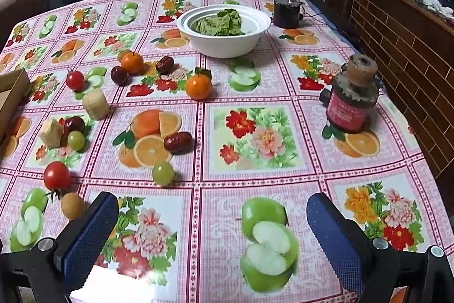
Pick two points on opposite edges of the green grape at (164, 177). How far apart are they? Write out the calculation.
Actual size ≈ 2.2 cm
Endpoints: (158, 163), (168, 185)
Apparent size = √((168 - 158)² + (185 - 163)²) = 24 px
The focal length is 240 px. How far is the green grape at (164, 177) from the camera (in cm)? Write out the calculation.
Distance from the camera = focal length · actual size / apparent size = 240 · 2.2 / 24 = 22.0 cm
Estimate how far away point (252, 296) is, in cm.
14.4
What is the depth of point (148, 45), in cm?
41.3
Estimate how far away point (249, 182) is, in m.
0.221
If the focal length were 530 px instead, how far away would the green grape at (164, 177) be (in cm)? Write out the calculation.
Distance from the camera = focal length · actual size / apparent size = 530 · 2.2 / 24 = 48.6 cm
